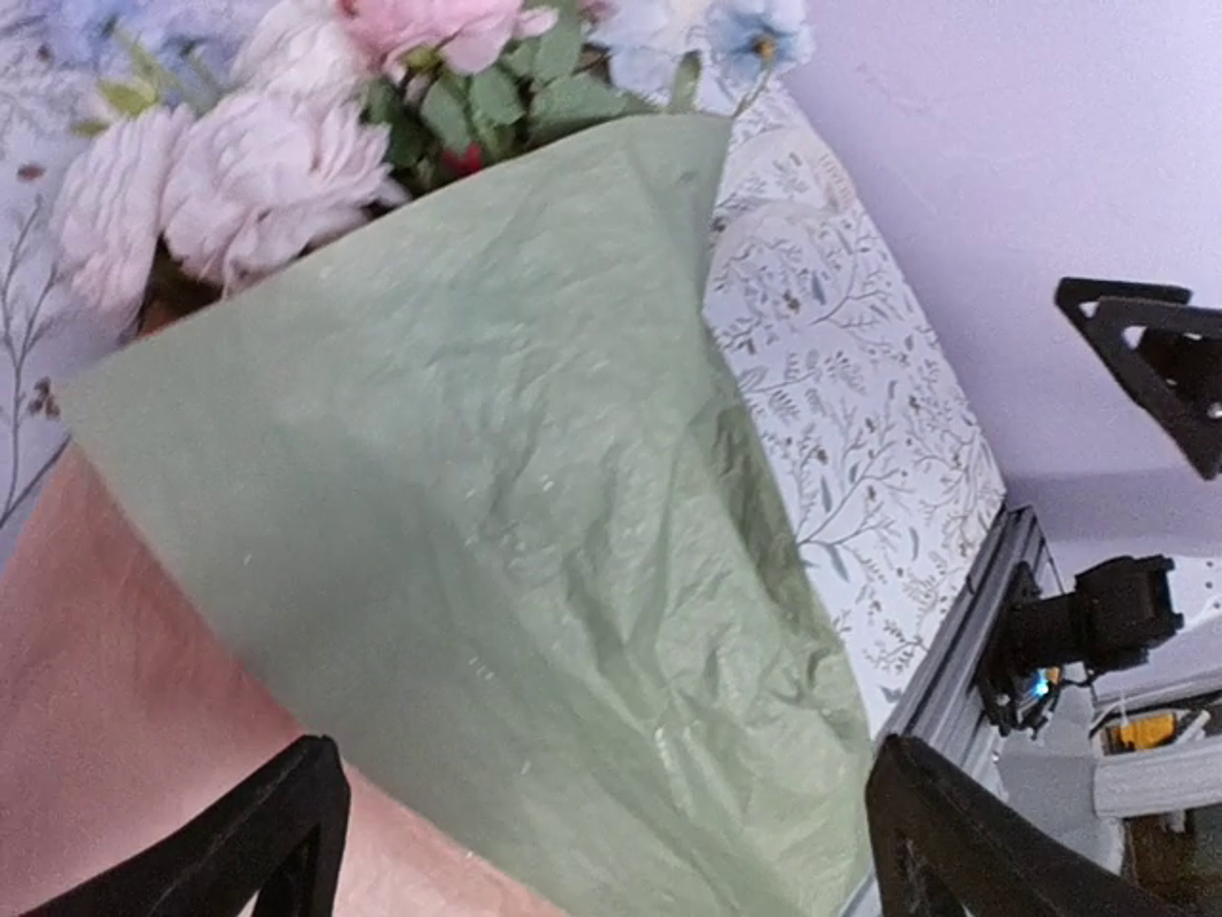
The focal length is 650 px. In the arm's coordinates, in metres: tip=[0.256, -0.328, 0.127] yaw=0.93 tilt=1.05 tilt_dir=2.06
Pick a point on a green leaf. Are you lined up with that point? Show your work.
Green leaf: at (443, 113)
Spot straight below the gripper: (455, 764)
Gap right in the picture ≈ -0.032 m
Gap up in the picture ≈ 0.198 m
Picture right, in the arm's axes = (cos(yaw), sin(yaw)) = (cos(0.93), sin(0.93)) = (0.598, 0.802)
Picture up, in the arm's axes = (-sin(yaw), cos(yaw)) = (-0.802, 0.598)
Move = gap right × picture right + gap up × picture up = -0.032 × (0.598, 0.802) + 0.198 × (-0.802, 0.598) = (-0.178, 0.093) m
New position = tip + move = (0.256, -0.328) + (-0.178, 0.093) = (0.078, -0.235) m
Length of the move = √((-0.178)² + 0.093²) = 0.201 m
Lined up (within 0.02 m)? 0.201 ≥ 0.02, so no
